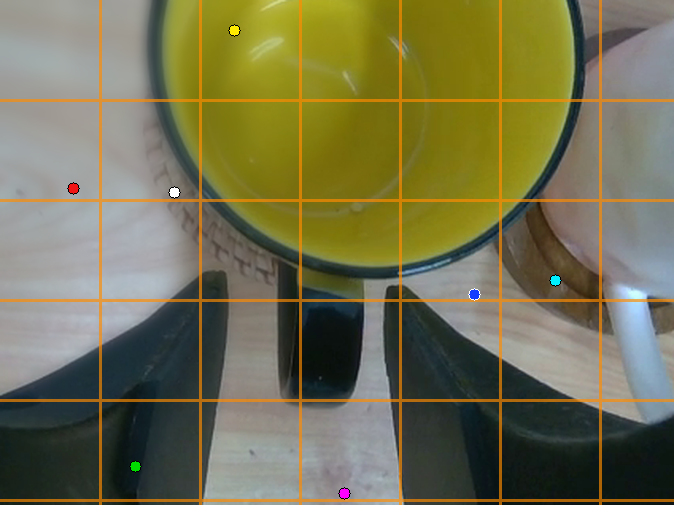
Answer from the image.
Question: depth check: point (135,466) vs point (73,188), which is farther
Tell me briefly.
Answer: Point (73,188), it's more distant.

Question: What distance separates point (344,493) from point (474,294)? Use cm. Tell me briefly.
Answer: They're about 8 cm apart.

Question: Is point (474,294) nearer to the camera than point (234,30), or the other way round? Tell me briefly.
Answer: Point (234,30) is closest.

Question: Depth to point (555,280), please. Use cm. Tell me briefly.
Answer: Roughly 22 cm from the viewpoint.

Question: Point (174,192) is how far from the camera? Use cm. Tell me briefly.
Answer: Around 20 cm.

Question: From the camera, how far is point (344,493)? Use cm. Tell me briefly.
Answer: Somewhere near 23 cm.

